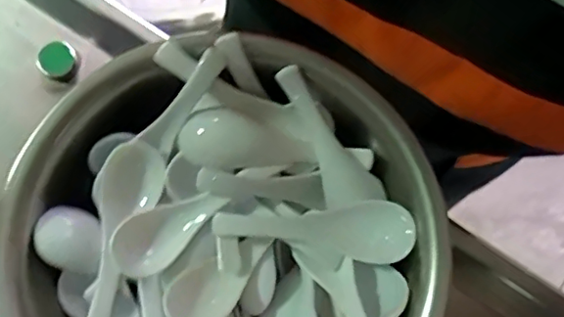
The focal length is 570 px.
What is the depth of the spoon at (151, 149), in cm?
34.2
